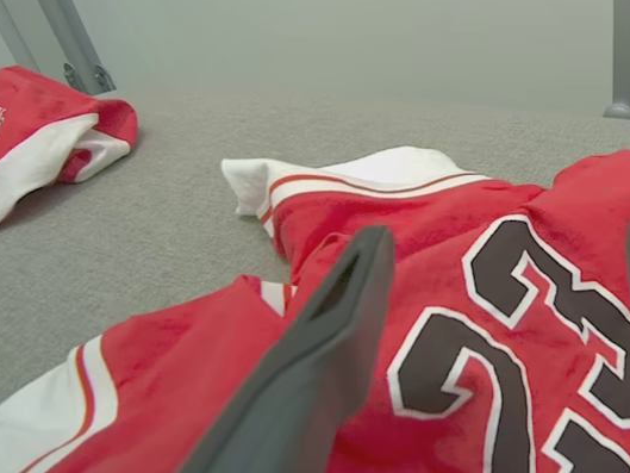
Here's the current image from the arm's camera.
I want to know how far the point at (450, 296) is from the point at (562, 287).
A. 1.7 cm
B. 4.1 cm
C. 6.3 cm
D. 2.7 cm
B. 4.1 cm
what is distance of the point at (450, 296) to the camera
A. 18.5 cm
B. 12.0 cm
A. 18.5 cm
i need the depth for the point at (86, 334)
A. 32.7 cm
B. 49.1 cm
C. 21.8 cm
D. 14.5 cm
A. 32.7 cm
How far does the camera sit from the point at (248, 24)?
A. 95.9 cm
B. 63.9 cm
A. 95.9 cm
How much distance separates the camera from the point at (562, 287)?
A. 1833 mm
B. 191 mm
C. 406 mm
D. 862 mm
B. 191 mm
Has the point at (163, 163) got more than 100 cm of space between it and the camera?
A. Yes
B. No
B. No
